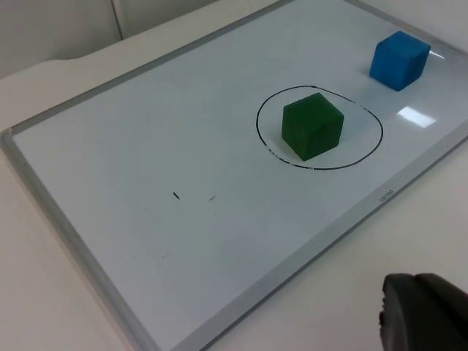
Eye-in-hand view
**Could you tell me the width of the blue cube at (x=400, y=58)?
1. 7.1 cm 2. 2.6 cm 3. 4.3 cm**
1.

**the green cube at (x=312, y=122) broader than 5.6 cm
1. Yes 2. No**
1.

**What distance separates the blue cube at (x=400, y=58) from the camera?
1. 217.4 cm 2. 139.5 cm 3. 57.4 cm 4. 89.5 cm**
3.

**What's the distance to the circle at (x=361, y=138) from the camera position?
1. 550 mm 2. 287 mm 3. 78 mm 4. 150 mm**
1.

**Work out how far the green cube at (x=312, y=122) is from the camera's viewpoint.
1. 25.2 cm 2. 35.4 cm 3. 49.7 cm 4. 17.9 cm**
3.

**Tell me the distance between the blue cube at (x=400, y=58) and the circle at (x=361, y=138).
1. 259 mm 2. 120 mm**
2.

